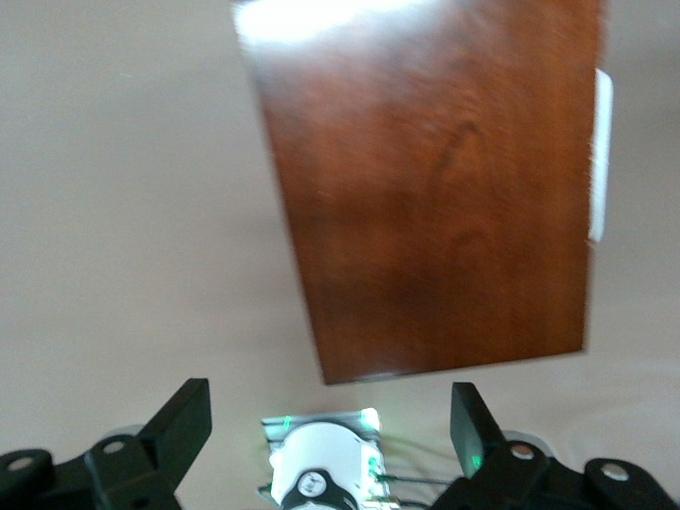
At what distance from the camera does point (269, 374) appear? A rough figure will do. The camera is 669 mm from point (269, 374).
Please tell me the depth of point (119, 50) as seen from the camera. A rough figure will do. 491 mm, roughly.
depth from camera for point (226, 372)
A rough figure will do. Estimated at 669 mm.
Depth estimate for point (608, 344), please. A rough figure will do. 635 mm from the camera.
